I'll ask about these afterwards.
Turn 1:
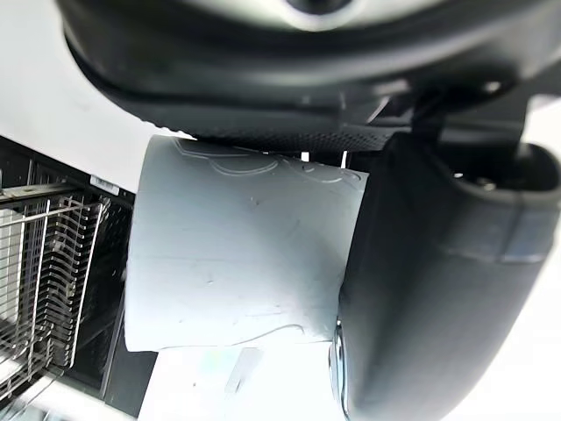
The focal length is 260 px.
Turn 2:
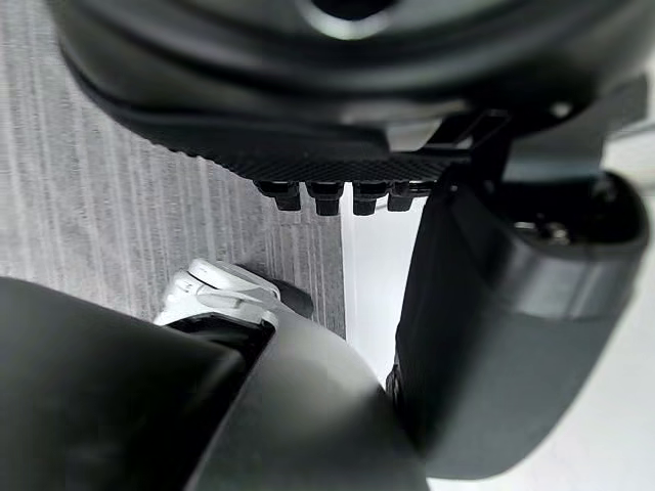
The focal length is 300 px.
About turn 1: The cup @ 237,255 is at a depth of 7 cm.
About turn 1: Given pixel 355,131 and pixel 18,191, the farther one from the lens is pixel 18,191.
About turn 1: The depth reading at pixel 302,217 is 8 cm.
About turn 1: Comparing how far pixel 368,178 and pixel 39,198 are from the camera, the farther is pixel 39,198.
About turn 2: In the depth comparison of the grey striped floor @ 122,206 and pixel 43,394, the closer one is pixel 43,394.
